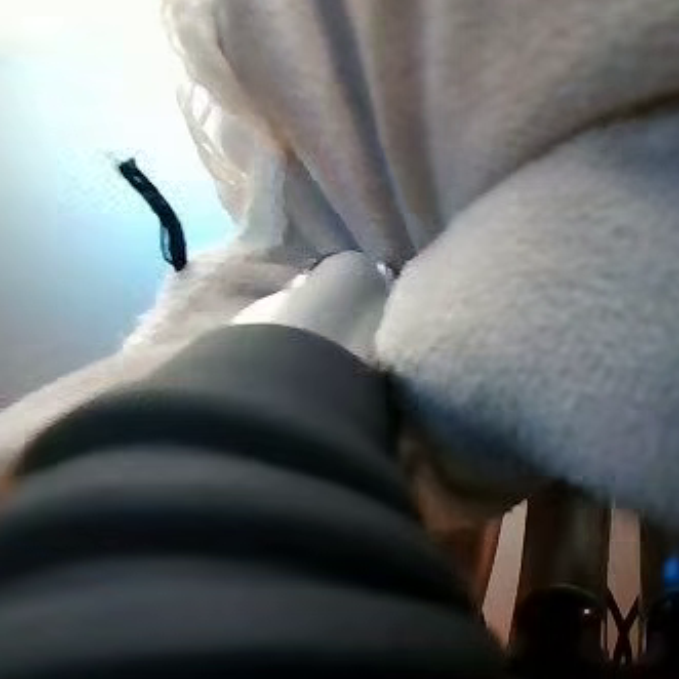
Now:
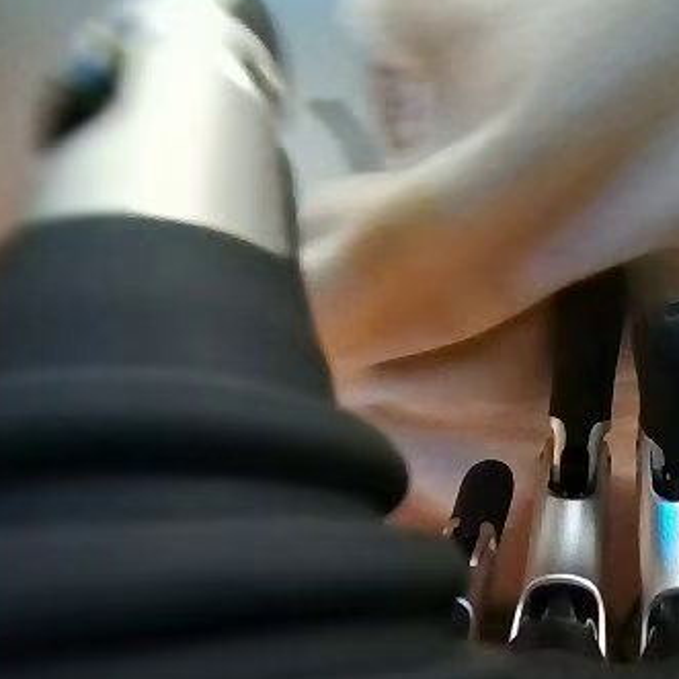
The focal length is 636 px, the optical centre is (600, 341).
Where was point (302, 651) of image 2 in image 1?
on the gripper
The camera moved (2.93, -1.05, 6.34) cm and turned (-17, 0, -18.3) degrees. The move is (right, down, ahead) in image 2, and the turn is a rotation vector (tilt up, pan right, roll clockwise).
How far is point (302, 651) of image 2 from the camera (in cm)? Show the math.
In image 1: it moves with the camera, so can't triangulate
Estimated depth ≈ 5.0 cm
